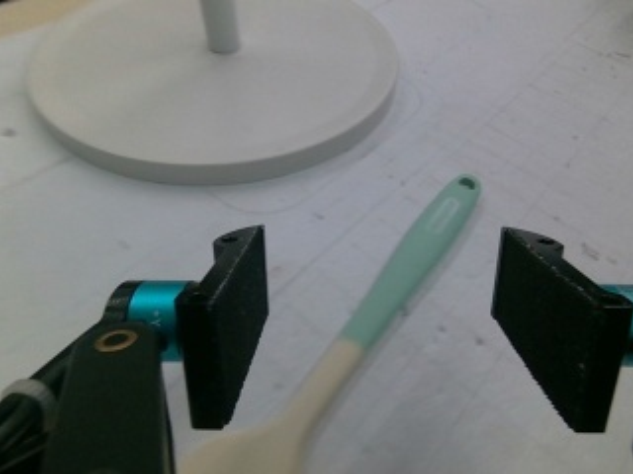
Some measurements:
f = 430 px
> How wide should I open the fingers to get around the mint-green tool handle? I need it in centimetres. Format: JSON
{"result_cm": 1.7}
